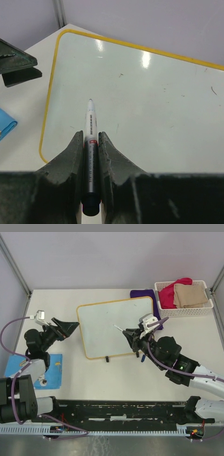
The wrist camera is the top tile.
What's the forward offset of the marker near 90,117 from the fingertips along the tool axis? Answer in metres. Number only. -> 0.028
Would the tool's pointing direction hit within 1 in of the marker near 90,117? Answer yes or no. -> yes
